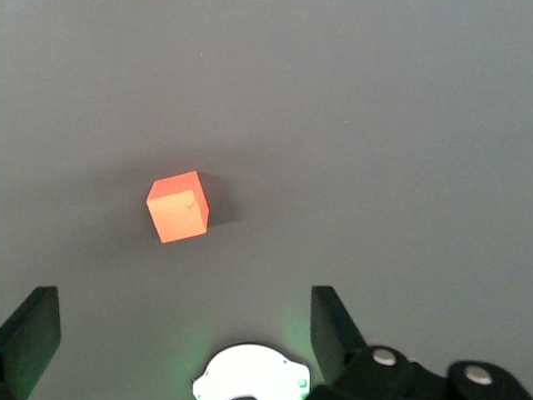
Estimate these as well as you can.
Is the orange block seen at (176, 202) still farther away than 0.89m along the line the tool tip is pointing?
No
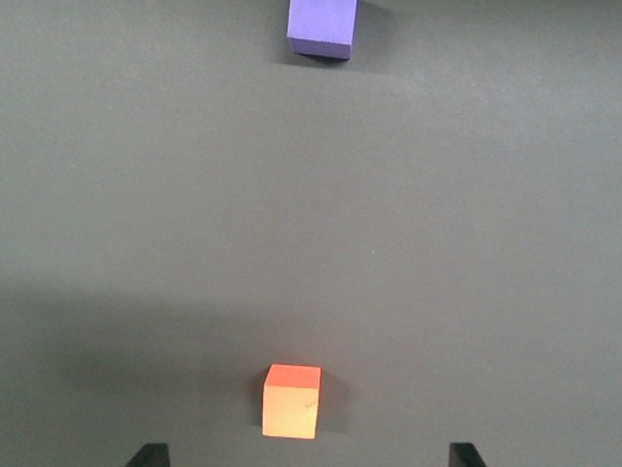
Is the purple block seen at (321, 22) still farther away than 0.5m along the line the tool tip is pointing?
No
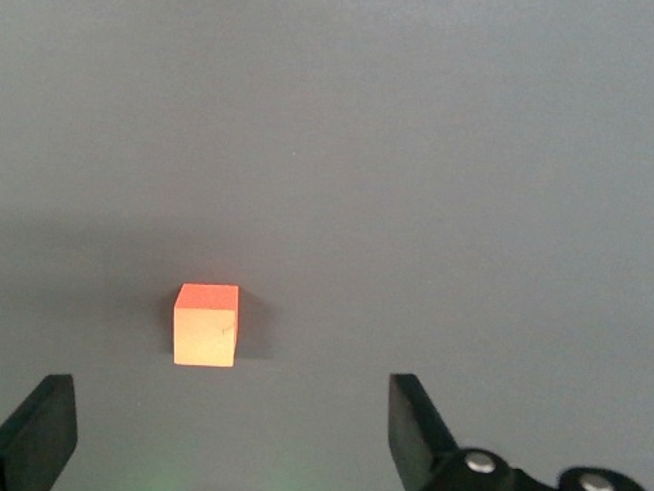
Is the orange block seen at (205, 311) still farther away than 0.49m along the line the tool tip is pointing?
No
